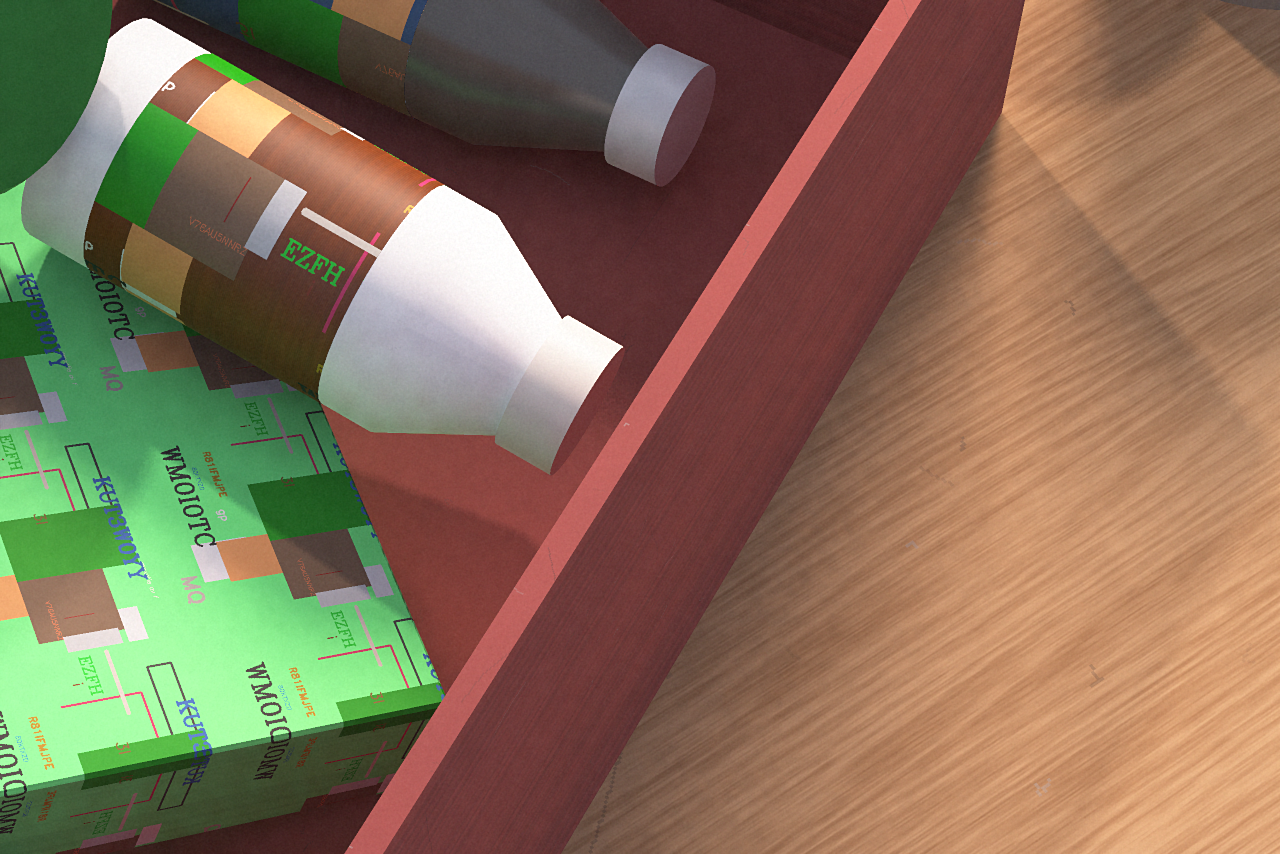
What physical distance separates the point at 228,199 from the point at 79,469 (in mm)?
62

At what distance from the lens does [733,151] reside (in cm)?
65.2

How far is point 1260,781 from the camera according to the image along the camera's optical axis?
1.883 feet

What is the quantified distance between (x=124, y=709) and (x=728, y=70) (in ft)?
0.779

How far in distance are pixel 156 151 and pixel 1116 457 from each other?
0.225 metres

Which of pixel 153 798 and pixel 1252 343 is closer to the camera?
pixel 153 798

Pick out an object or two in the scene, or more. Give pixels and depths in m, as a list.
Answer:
- bottle [313,254]: 0.534 m

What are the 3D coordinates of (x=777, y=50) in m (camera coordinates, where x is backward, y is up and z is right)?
(-0.668, 0.092, 0.034)

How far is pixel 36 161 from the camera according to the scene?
0.527m

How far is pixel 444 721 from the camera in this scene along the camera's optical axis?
0.447 meters

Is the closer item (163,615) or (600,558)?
(600,558)

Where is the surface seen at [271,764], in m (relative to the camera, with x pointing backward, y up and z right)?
(-0.531, -0.066, -0.072)

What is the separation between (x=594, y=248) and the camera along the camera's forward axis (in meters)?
0.638

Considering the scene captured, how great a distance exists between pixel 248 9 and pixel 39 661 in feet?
0.613

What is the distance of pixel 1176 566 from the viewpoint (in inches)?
23.62

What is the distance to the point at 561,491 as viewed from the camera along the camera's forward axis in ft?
1.982

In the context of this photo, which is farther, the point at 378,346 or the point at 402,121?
the point at 402,121

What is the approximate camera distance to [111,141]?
53.9cm
